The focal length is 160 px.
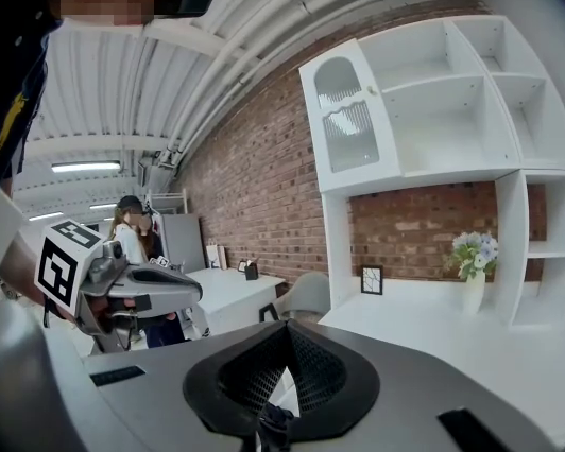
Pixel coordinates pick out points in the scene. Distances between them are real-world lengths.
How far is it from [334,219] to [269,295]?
0.727 meters

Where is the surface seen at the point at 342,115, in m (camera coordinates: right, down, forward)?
(0.217, -0.419, 0.519)

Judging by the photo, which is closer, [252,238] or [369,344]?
[369,344]

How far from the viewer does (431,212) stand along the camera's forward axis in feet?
1.850

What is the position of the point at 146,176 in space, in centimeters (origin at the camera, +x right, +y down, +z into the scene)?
(-282.3, -107.4, 274.9)

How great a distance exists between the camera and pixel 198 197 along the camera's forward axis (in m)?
2.266

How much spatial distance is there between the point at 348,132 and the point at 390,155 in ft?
0.575

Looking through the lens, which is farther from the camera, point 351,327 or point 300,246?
point 300,246

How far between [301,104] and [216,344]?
1.300m

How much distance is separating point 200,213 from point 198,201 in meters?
0.204

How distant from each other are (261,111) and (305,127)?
0.529 metres

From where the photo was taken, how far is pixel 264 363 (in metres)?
0.069

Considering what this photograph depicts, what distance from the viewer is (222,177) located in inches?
67.79

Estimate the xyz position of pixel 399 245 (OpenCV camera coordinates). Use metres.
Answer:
(0.575, 0.087, 0.671)

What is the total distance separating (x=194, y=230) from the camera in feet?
7.023

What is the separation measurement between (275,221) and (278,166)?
41.5cm

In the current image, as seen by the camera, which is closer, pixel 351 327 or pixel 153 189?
pixel 351 327

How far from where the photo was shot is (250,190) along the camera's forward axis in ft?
4.635

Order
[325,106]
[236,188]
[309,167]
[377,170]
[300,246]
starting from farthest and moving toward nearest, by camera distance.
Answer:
[236,188]
[300,246]
[309,167]
[325,106]
[377,170]

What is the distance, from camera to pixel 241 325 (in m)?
0.872

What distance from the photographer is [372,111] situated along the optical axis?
1.456 feet

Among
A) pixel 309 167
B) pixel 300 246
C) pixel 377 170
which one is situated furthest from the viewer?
pixel 300 246

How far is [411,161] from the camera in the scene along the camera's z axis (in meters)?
0.557
